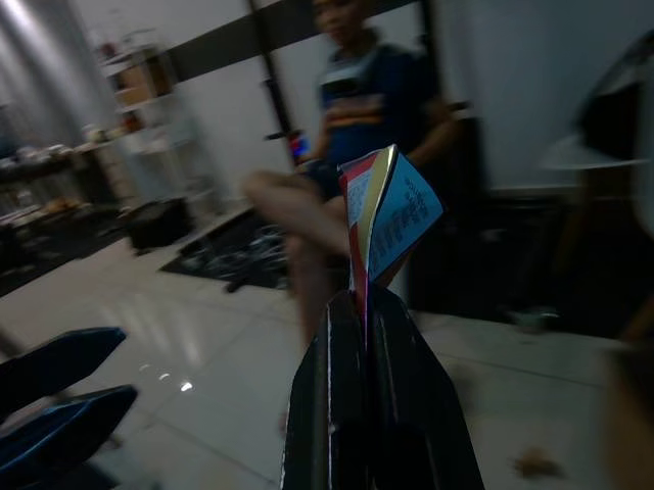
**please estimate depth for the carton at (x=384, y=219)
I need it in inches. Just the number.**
4.5

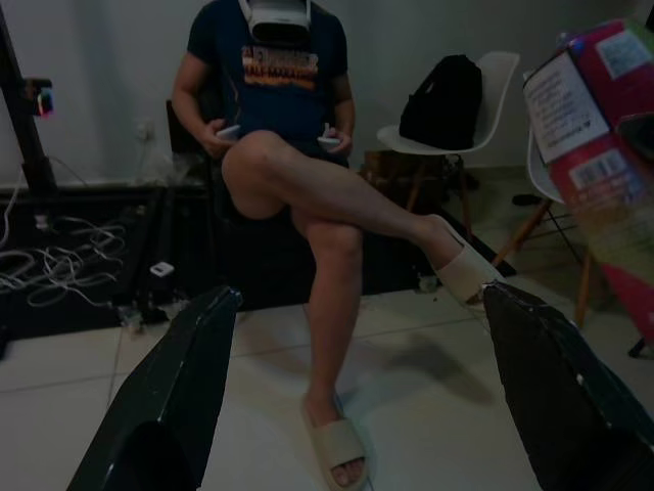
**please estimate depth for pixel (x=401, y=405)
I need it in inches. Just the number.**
41.0

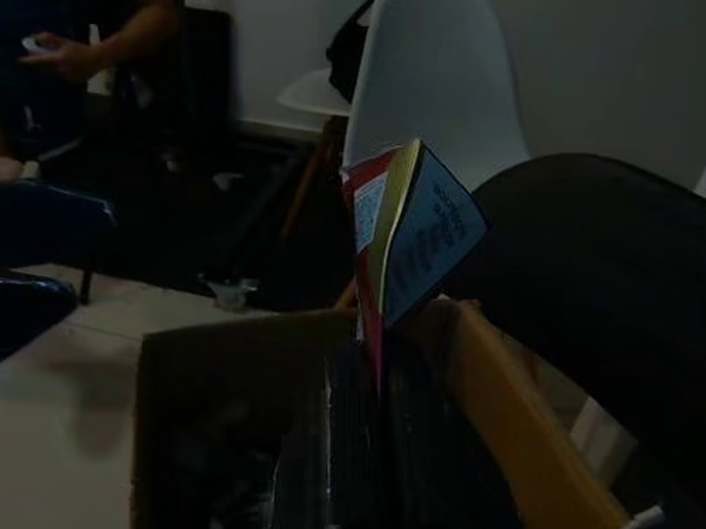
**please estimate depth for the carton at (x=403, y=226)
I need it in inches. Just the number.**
4.4

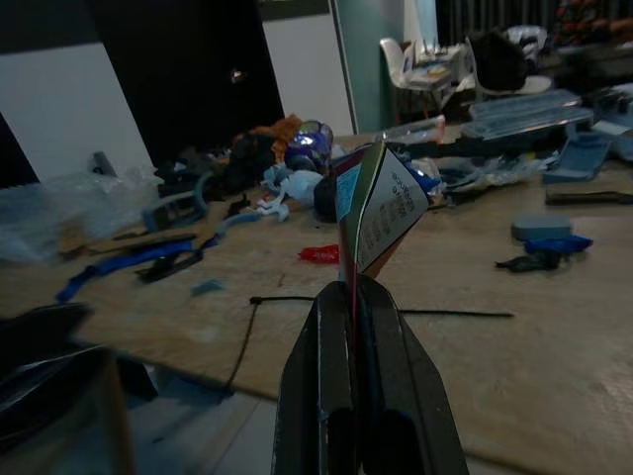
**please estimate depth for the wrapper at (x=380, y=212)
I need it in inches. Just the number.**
4.7

